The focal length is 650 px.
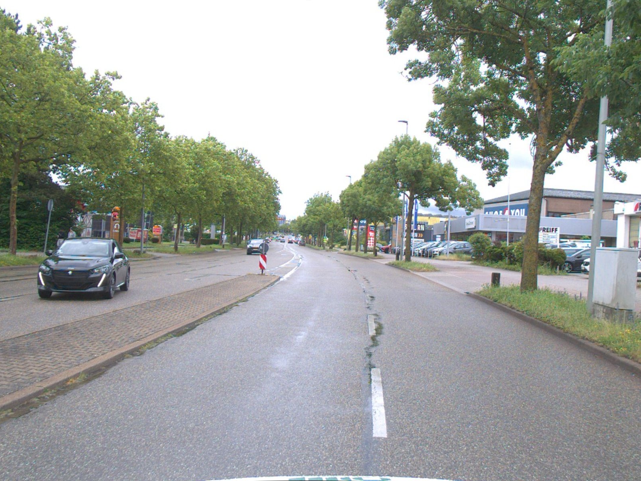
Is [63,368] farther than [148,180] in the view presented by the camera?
No

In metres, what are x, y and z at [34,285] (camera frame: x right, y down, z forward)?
(-8.39, 1.26, 18.79)

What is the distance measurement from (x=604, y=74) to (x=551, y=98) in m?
9.93

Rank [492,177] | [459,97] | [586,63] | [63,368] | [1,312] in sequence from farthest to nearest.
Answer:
[492,177], [459,97], [1,312], [586,63], [63,368]

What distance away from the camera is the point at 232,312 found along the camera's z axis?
13.6m

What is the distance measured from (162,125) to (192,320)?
3720cm

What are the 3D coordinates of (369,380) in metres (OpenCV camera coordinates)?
(0.54, 1.48, 7.16)

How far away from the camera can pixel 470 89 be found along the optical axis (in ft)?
68.3

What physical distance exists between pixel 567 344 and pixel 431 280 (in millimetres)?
18091

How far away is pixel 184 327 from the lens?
11.0m

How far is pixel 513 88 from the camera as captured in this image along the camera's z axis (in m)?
19.4

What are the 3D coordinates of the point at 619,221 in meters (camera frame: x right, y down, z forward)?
(27.23, -1.61, 59.64)

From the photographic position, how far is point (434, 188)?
43511 millimetres

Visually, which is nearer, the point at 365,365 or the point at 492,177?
the point at 365,365

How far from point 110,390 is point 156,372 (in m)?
0.96

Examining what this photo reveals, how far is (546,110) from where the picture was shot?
16.7 metres

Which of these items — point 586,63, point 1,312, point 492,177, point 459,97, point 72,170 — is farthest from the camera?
point 72,170

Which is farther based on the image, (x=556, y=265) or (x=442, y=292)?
(x=556, y=265)

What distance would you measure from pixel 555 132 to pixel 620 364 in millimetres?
11516

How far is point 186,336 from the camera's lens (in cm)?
997

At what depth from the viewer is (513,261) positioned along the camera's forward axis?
42384mm

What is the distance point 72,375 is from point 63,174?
1848 inches

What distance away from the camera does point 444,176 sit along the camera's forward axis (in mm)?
41273
